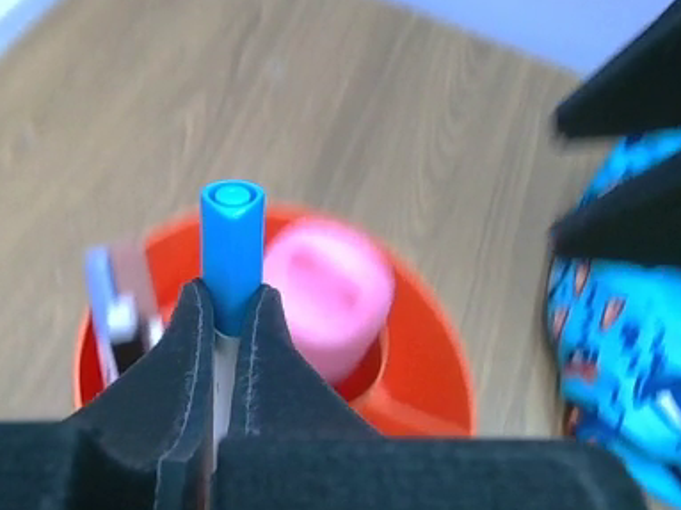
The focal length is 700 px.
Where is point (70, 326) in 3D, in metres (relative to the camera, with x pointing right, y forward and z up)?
(-0.138, 0.344, -0.036)

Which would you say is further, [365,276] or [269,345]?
[365,276]

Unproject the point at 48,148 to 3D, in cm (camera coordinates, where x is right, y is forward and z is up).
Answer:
(-17.6, 40.1, 6.4)

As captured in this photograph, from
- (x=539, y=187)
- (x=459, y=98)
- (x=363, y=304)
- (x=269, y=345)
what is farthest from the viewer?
(x=459, y=98)

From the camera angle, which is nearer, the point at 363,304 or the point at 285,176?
the point at 363,304

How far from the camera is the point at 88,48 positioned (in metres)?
0.453

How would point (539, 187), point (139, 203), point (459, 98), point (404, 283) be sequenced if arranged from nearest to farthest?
point (404, 283) < point (139, 203) < point (539, 187) < point (459, 98)

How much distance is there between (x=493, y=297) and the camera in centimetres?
41.7

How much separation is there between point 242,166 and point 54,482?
1.308 feet

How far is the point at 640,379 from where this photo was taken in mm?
364

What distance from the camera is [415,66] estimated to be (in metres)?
0.517

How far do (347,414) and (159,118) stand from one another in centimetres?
38.3

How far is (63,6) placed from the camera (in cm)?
47.1

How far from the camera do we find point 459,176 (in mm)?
464

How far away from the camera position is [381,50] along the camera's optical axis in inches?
20.41

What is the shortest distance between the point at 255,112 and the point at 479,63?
0.616ft

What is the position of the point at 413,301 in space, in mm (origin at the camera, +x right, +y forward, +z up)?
(29, 293, -19)

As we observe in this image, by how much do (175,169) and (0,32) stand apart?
0.169m

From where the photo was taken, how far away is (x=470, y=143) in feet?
1.588

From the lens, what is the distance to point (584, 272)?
1.341 feet

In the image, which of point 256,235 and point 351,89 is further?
point 351,89

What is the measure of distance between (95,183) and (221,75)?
0.126 metres

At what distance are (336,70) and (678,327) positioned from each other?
270 mm
